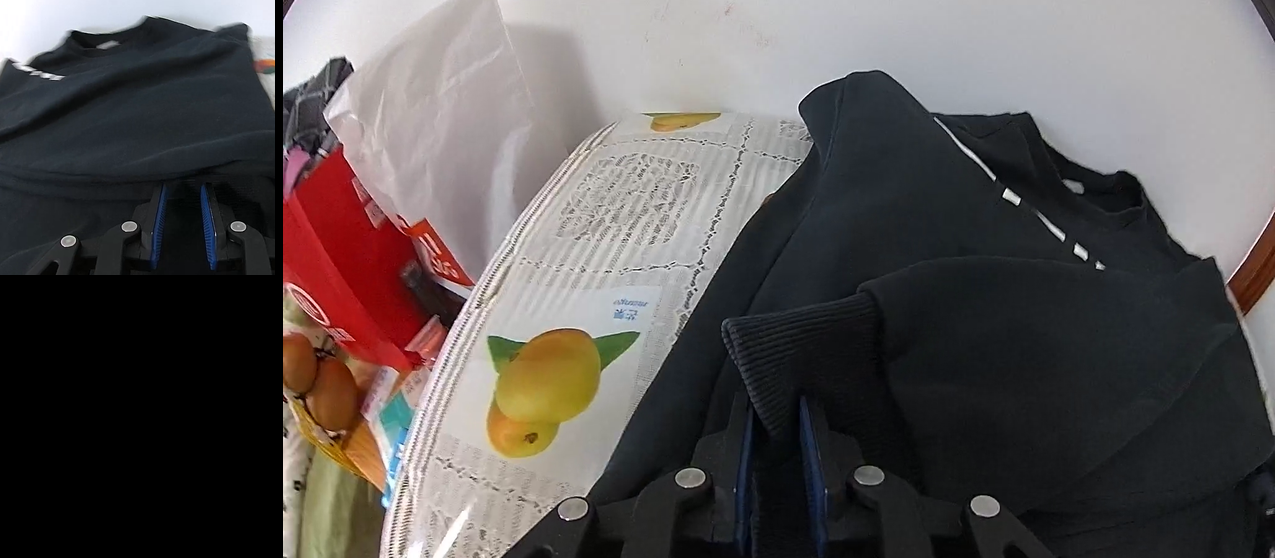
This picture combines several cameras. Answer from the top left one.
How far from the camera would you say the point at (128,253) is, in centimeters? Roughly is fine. Depth: 7cm.
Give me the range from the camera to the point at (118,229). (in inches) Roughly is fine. Its depth is about 3in.
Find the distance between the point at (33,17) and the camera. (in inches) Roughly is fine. 14in, roughly.
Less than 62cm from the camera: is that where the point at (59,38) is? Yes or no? Yes.
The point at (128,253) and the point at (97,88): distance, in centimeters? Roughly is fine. Estimated: 16cm.
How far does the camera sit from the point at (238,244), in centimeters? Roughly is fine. 6cm from the camera.
